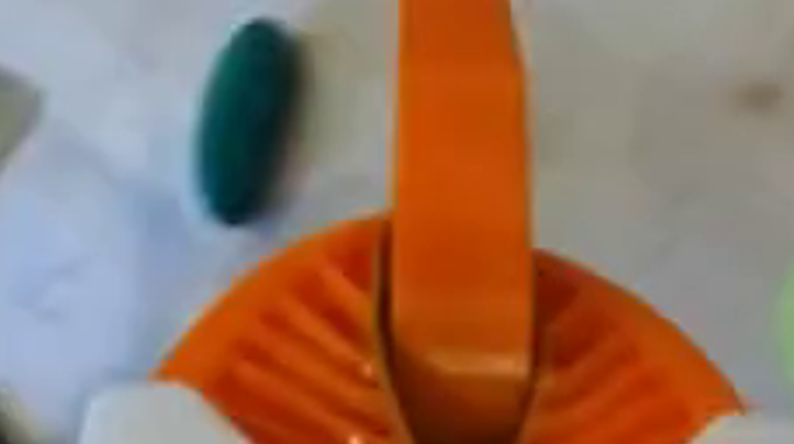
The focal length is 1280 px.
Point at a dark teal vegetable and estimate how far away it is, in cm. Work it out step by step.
Pixel: (243, 120)
Edge pixels: (217, 218), (274, 23)
Apparent size = √((274 - 217)² + (218 - 23)²) = 203 px
True size ≈ 8.9 cm
Distance = focal length × true size / apparent size = 1280 × 8.9 / 203 = 56.1 cm
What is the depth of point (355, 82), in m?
0.54
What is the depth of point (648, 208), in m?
0.43
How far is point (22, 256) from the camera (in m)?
0.66
